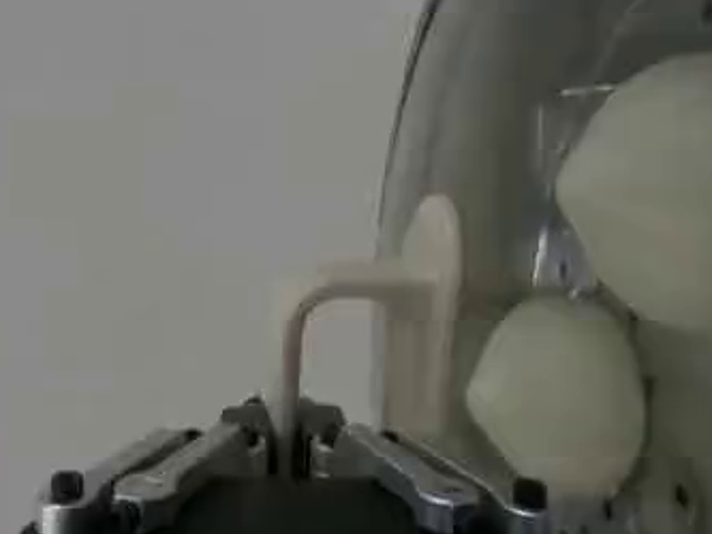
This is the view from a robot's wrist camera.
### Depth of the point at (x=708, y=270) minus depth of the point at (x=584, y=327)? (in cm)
-8.0

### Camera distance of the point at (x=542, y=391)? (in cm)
27.0

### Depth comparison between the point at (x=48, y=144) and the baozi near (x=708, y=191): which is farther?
point at (x=48, y=144)

